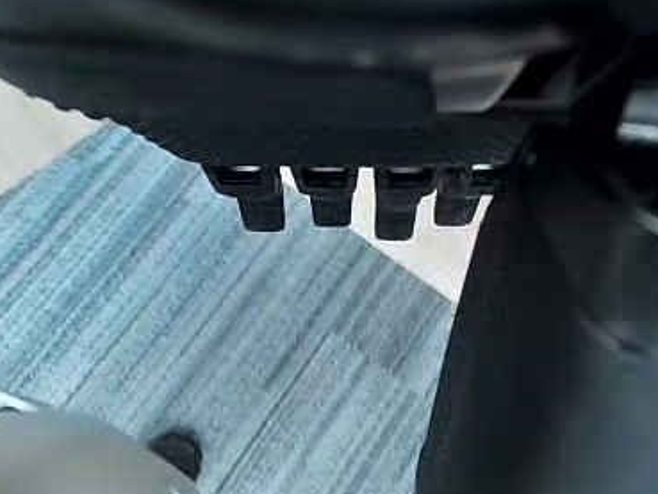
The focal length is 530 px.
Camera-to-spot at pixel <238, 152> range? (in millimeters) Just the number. 82
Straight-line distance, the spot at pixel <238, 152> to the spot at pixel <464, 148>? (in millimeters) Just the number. 33
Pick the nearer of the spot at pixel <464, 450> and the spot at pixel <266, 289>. spot at pixel <464, 450>
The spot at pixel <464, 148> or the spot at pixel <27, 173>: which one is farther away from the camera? spot at pixel <27, 173>
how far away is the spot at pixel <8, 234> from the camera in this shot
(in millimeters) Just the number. 603
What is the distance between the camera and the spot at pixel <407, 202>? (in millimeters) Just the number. 119
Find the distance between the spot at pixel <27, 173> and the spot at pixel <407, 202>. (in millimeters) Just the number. 558
